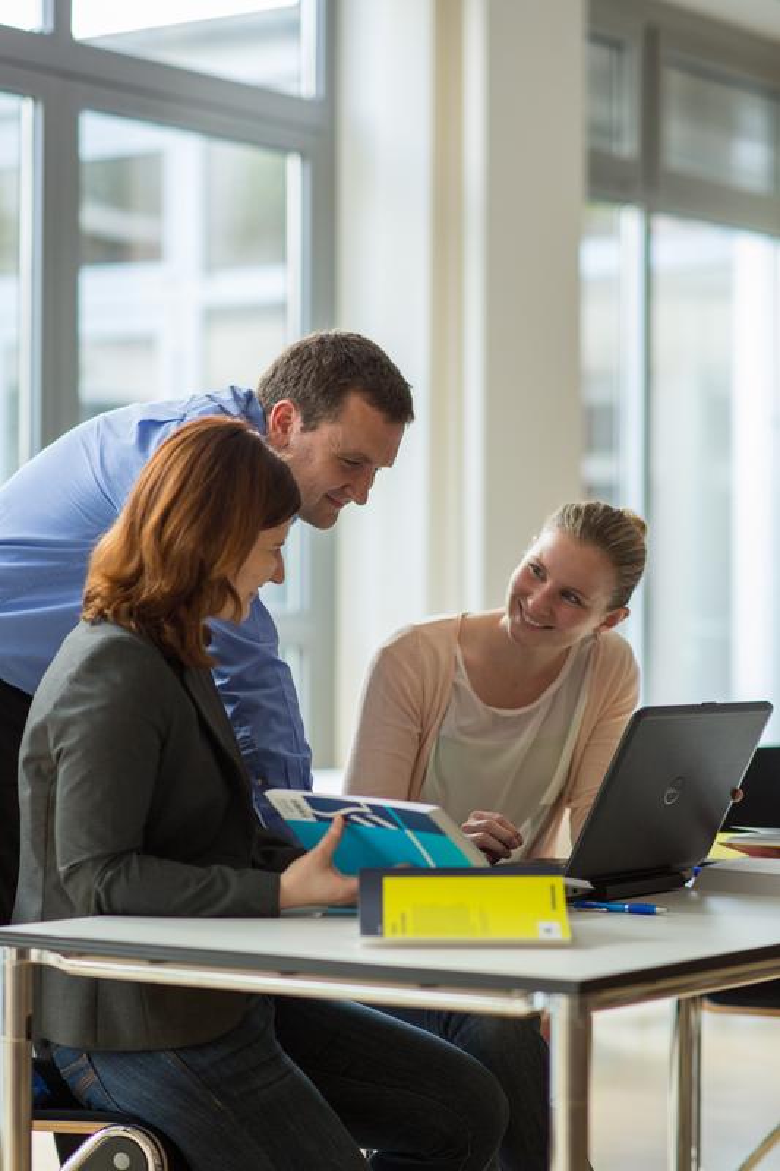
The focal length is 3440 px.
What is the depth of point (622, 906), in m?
3.990
